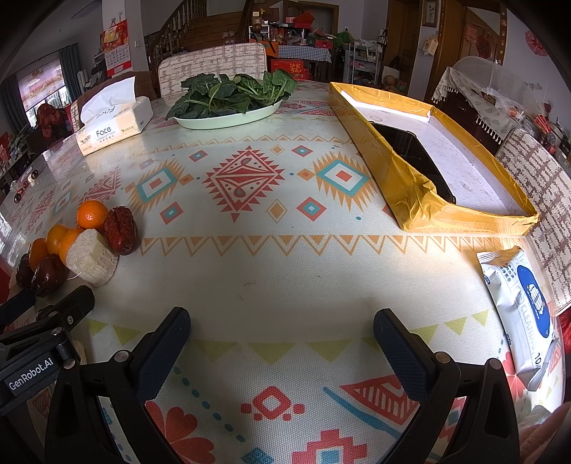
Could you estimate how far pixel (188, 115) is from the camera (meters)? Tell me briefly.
I'd estimate 0.244 meters.
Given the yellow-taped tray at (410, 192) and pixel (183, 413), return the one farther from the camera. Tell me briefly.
The yellow-taped tray at (410, 192).
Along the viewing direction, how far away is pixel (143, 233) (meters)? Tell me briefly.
Around 0.148 meters.
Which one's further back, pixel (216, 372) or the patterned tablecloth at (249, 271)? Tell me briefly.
That's the patterned tablecloth at (249, 271).
